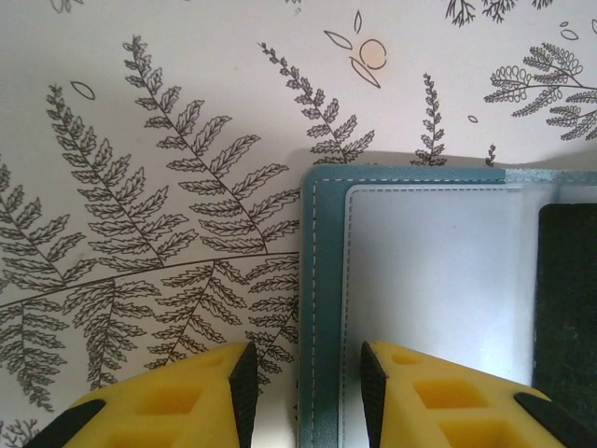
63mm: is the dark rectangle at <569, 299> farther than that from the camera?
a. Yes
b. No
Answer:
a.
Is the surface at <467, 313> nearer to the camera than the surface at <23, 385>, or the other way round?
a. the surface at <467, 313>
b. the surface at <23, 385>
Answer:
b.
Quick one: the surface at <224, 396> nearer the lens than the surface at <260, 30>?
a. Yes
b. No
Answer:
a.
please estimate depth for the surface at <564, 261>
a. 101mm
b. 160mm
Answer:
a.
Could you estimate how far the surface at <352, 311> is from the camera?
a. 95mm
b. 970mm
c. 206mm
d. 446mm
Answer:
a.
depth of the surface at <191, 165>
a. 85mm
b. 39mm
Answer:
a.
